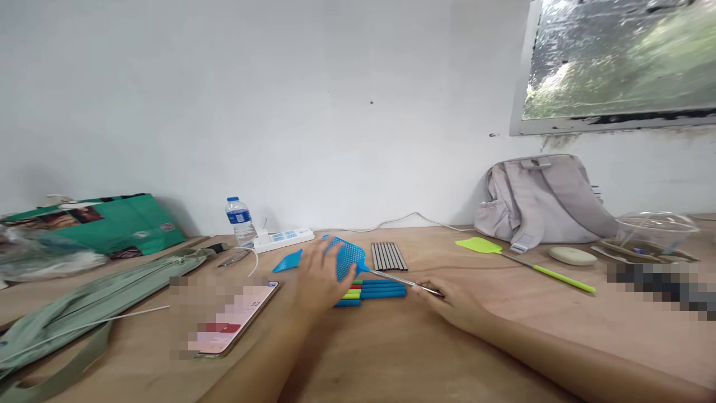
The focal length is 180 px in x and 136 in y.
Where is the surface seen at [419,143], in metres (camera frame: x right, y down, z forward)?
(0.200, -0.280, 0.635)

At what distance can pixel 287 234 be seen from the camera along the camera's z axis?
2.178 feet

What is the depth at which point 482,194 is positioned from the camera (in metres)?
0.687

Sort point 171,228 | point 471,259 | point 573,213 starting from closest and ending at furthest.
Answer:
point 471,259 < point 573,213 < point 171,228

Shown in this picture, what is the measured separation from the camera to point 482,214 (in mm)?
590

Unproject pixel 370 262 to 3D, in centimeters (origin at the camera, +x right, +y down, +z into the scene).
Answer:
(2.1, 21.1, 48.4)

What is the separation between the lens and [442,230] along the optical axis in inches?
26.69

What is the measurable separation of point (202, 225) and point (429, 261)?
94.5 centimetres

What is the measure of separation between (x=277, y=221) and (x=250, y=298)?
431 millimetres

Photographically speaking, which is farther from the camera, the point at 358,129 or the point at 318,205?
the point at 318,205

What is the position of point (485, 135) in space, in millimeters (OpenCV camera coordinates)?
(431, -315, 627)

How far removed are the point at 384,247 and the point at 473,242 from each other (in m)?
0.280

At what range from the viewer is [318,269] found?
27.0 cm

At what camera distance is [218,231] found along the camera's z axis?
31.31 inches

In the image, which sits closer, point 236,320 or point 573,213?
point 236,320

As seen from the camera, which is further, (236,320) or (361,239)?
(361,239)

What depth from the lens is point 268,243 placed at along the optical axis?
602 mm

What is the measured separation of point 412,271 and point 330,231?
399 millimetres

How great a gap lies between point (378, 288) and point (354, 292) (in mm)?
50

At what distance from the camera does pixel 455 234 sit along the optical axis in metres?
0.639

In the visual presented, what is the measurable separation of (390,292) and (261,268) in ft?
1.218

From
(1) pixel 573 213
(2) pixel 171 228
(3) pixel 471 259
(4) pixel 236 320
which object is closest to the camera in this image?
(4) pixel 236 320

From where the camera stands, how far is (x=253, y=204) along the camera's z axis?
74.3 cm
